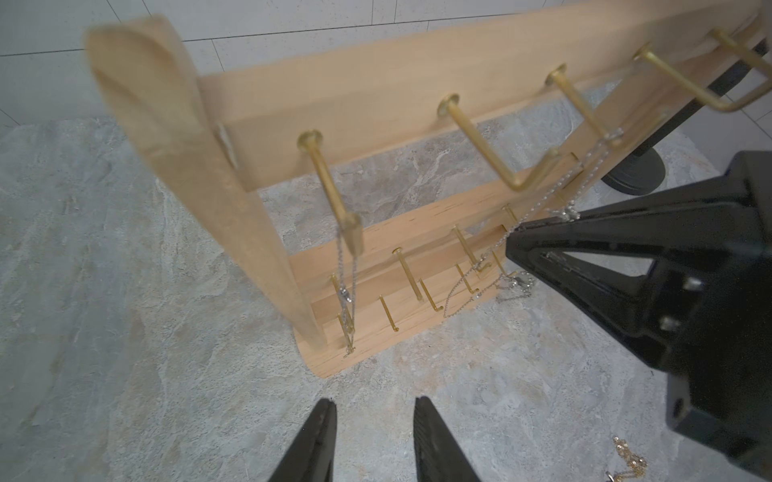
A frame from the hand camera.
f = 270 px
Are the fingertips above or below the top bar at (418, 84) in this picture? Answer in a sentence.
The fingertips appear below the top bar at (418, 84) in the picture.
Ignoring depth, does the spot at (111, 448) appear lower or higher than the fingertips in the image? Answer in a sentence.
In the image, the spot at (111, 448) appears lower than the fingertips.
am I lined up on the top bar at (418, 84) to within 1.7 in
no
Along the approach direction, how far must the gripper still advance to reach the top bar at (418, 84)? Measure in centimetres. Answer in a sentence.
The approach depth from the fingertips to the top bar at (418, 84) is about 1.3 cm.
